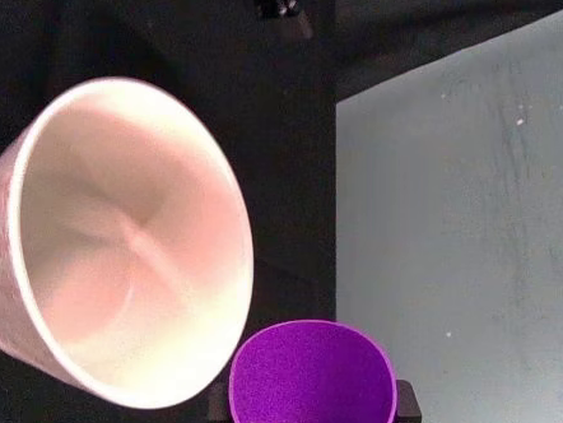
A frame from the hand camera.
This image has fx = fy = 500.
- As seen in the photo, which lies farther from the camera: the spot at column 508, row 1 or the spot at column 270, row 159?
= spot at column 508, row 1
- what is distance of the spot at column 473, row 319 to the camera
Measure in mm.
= 710
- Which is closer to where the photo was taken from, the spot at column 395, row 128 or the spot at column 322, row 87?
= spot at column 322, row 87
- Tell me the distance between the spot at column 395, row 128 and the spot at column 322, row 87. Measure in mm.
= 345
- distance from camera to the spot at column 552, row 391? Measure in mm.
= 630
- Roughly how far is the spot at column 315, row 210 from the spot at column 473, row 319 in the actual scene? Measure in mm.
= 350
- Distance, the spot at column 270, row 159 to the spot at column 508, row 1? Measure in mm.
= 534
